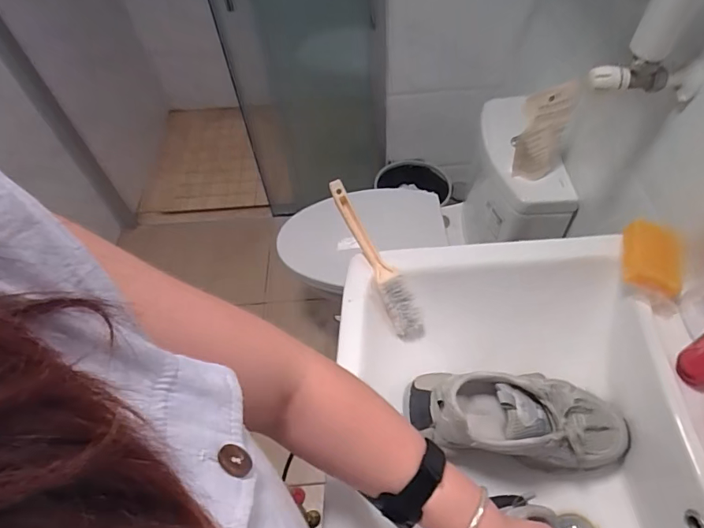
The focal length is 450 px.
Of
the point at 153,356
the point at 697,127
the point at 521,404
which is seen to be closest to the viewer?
the point at 153,356

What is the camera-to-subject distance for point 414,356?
0.645 m

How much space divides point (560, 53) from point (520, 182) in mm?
546

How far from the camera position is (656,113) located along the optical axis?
2.164ft

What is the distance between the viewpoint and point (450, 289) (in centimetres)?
62.3

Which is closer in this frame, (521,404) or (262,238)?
(521,404)

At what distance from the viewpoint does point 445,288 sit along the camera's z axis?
622mm

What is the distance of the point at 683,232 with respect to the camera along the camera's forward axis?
0.569 m

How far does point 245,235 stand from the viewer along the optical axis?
1.818 meters

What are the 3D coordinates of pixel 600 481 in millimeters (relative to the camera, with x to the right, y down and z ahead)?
(314, 274, 550)

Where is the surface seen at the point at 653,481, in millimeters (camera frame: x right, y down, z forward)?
(356, 255, 509)

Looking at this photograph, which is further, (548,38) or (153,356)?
(548,38)

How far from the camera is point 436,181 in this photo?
4.941 feet

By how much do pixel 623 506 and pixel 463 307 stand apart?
11.97 inches

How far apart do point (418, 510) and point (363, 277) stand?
12.06 inches

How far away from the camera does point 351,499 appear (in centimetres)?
43.6

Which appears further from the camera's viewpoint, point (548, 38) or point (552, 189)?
point (548, 38)

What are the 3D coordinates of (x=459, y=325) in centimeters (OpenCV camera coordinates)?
(15.5, 8.9, 63.8)

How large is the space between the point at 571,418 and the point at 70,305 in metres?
0.500

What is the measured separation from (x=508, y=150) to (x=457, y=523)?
3.174 ft

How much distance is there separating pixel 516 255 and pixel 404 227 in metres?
0.719

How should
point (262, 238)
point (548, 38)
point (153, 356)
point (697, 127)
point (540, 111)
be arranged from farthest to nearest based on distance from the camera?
1. point (262, 238)
2. point (548, 38)
3. point (540, 111)
4. point (697, 127)
5. point (153, 356)

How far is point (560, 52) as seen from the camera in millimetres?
1199
